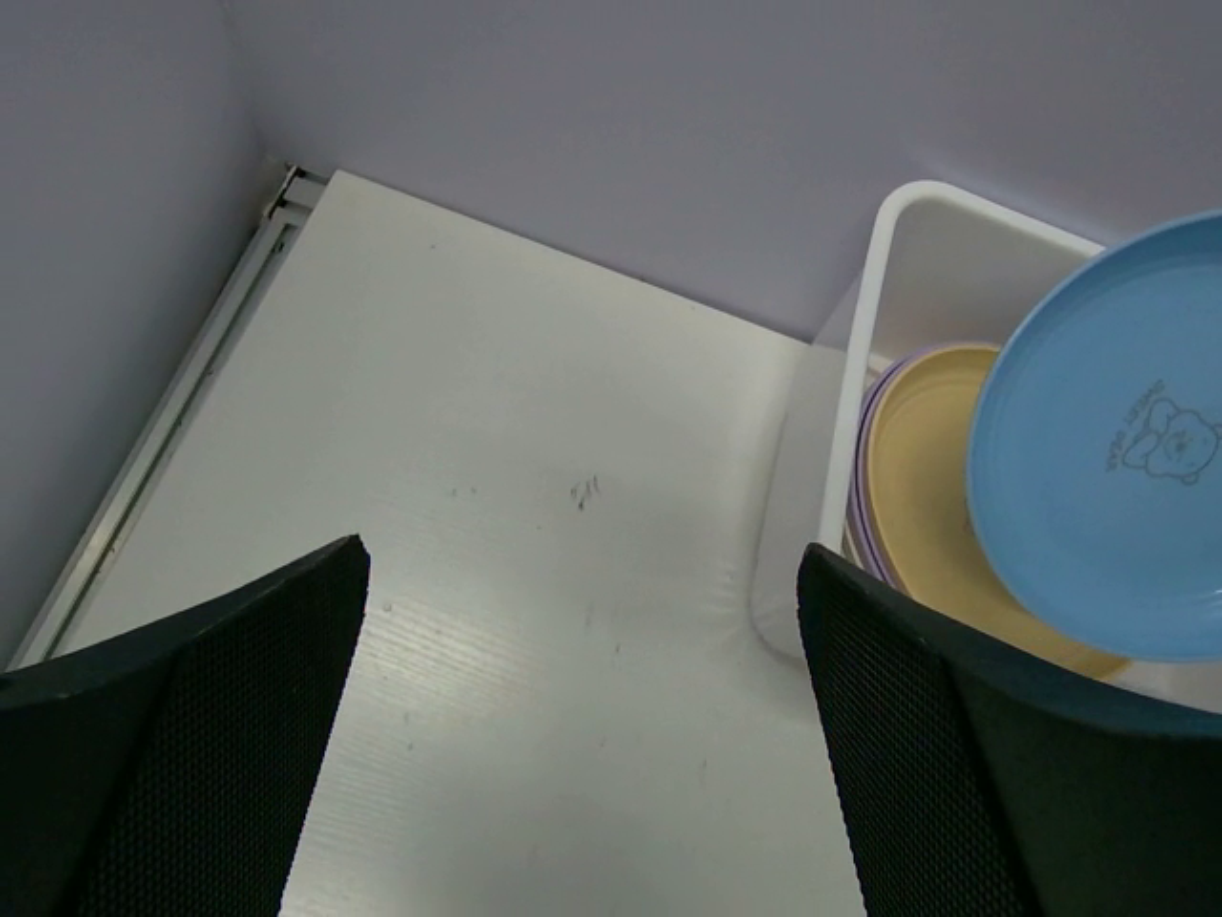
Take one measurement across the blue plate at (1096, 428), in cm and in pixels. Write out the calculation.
Physical size ≈ 16.6 cm
Opposite edges: (1095, 260), (1095, 644)
Size in the image = 644 − 260 = 384 px
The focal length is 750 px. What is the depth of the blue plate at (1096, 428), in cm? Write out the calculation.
Distance from the camera = focal length × physical size ÷ size in the image = 750 × 16.6 ÷ 384 = 32.4 cm
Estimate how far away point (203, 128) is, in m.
0.462
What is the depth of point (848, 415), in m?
0.365
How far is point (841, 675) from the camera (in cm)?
11.9
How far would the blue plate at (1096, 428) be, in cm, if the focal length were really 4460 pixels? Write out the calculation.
Distance from the camera = focal length × physical size ÷ size in the image = 4460 × 16.6 ÷ 384 = 192.8 cm
